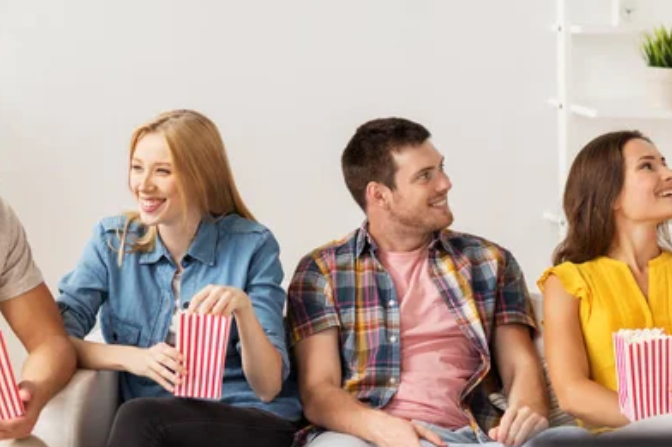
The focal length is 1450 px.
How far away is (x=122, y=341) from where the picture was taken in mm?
2974

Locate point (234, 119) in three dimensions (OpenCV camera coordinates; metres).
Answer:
(-0.33, -0.34, 4.73)

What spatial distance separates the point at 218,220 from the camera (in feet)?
9.83

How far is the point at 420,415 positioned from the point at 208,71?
2.10 m

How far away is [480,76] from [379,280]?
1990 millimetres

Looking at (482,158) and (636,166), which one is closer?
(636,166)

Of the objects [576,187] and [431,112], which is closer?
[576,187]

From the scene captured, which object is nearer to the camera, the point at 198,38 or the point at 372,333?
the point at 372,333

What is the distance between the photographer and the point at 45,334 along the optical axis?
2815 mm

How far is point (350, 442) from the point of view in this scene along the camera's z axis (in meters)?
2.72

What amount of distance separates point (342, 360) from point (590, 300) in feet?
1.70

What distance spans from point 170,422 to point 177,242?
43cm

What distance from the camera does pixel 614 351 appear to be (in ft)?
9.10

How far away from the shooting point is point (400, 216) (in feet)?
9.91

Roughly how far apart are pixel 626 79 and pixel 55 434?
2.83 m

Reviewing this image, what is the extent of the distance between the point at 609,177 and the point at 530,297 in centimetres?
33

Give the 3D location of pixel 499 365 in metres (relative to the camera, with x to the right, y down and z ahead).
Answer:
(0.34, 0.29, 3.00)

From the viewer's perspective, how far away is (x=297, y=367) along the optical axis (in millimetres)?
2965

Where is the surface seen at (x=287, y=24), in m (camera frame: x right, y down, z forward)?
(-0.16, -0.65, 4.73)

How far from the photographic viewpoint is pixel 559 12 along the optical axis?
4743mm

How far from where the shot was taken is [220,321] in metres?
2.61
